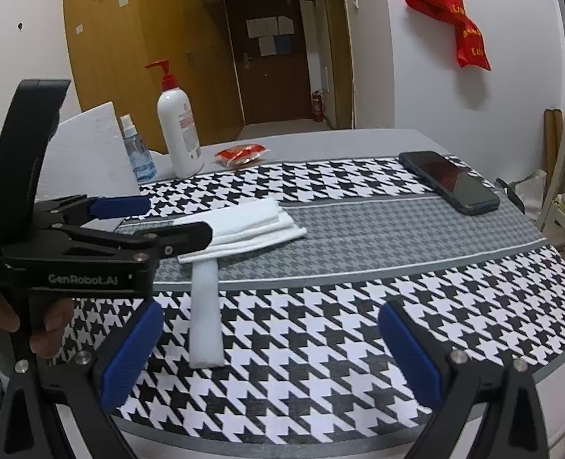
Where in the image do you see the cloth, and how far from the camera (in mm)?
(244, 226), 240 mm

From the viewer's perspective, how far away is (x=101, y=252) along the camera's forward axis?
0.09 m

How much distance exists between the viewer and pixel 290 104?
3534 mm

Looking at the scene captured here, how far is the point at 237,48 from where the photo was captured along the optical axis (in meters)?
3.00

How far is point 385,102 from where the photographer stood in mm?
1232

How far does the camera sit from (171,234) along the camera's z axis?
0.14 metres

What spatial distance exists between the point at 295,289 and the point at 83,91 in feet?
5.92

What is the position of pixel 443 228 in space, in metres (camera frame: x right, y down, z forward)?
(0.165, -0.001, 0.228)

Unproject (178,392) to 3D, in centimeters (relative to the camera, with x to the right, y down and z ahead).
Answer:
(-6.4, 10.3, 13.0)

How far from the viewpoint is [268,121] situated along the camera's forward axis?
12.148 feet

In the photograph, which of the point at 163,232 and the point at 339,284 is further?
the point at 339,284

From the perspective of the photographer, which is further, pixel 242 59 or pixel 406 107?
pixel 242 59

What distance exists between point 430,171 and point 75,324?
44.7cm

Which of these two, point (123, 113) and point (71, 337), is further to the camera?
point (123, 113)

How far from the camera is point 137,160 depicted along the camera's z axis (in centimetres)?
40.0

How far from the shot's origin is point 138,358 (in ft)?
0.25

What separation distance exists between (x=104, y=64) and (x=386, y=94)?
1.64m

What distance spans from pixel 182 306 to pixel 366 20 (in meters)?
1.74
